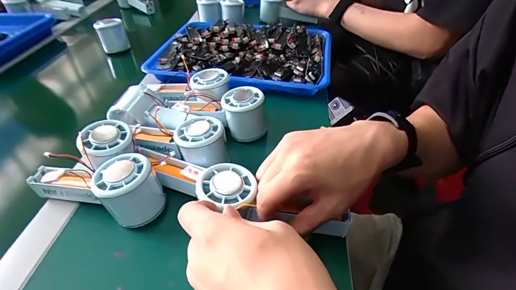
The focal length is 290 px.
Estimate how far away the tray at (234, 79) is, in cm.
57.6
